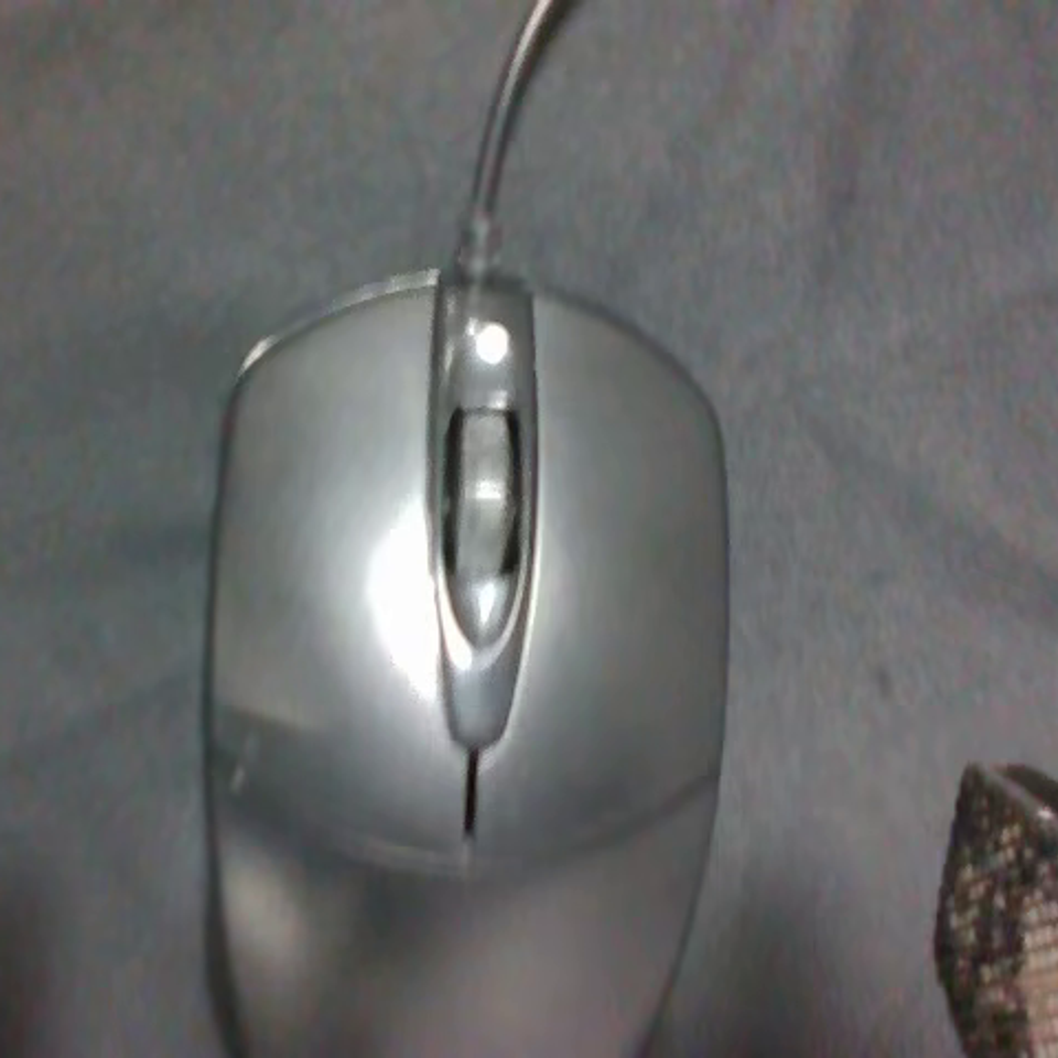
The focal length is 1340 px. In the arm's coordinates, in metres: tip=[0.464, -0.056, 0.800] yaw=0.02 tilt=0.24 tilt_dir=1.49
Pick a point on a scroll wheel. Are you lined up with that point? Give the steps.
Scroll wheel: at (481, 534)
Where the gripper would land: (406, 789)
Gap right in the picture ≈ 0.008 m
Gap up in the picture ≈ 0.027 m
Picture right, in the arm's axes = (cos(yaw), sin(yaw)) = (cos(0.02), sin(0.02)) = (1.000, 0.020)
Picture up, in the arm's axes = (-sin(yaw), cos(yaw)) = (-0.020, 1.000)
Move = gap right * picture right + gap up * picture up = 0.008 * (1.000, 0.020) + 0.027 * (-0.020, 1.000) = (0.007, 0.027) m
Goal = tip + move = (0.464, -0.056) + (0.007, 0.027) = (0.471, -0.029) m
Length of the move = sqrt(0.007^2 + 0.027^2) = 0.028 m
Lined up (within 0.02 m)? 0.028 >= 0.02, so no
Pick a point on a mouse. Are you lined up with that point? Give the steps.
Mouse: at (466, 640)
Where the gripper would land: (406, 789)
Gap right in the picture ≈ 0.006 m
Gap up in the picture ≈ 0.016 m
Picture right, in the arm's axes = (cos(yaw), sin(yaw)) = (cos(0.02), sin(0.02)) = (1.000, 0.020)
Picture up, in the arm's axes = (-sin(yaw), cos(yaw)) = (-0.020, 1.000)
Move = gap right * picture right + gap up * picture up = 0.006 * (1.000, 0.020) + 0.016 * (-0.020, 1.000) = (0.006, 0.016) m
Goal = tip + move = (0.464, -0.056) + (0.006, 0.016) = (0.470, -0.040) m
Length of the move = sqrt(0.006^2 + 0.016^2) = 0.017 m
Lined up (within 0.02 m)? 0.017 < 0.02, so yes
